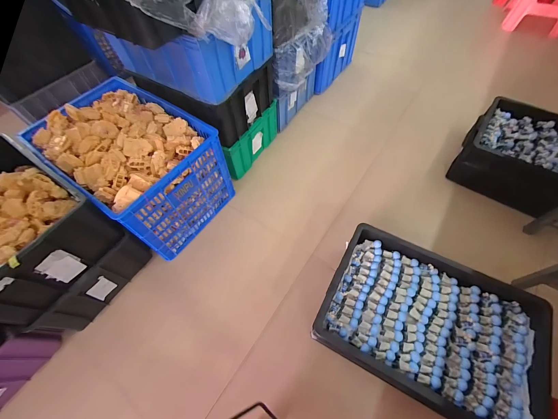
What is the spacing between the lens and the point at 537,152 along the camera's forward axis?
1060 millimetres

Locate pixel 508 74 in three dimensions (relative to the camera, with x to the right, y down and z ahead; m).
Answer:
(1.485, -0.877, 1.643)

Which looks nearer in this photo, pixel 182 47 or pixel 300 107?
pixel 182 47

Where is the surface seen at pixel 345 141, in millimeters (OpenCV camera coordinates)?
(403, -414, 1534)

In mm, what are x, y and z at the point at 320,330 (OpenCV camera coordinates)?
(125, 370, 773)

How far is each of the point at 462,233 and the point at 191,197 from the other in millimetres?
1148

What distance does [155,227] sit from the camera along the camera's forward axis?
0.935 meters

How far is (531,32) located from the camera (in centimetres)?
185.7

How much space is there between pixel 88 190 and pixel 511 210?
173.4cm

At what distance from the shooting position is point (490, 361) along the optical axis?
71.6 centimetres

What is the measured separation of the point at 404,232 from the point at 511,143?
23.57 inches

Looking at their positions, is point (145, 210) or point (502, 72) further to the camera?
point (502, 72)

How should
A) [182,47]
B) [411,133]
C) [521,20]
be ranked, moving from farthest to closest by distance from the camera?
[521,20] → [411,133] → [182,47]

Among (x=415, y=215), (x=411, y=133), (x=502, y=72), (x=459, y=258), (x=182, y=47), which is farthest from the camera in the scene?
(x=502, y=72)

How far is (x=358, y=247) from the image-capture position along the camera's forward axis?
90.5cm

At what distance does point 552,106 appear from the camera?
1.478m

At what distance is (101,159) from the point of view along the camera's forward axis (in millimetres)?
911

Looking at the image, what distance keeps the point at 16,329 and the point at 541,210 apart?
1.977m

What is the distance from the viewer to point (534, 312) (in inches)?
29.24

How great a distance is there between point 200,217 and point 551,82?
2.233 meters

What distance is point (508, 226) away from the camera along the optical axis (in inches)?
42.90

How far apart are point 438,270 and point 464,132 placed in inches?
37.07

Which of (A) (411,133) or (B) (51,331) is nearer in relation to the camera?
(B) (51,331)
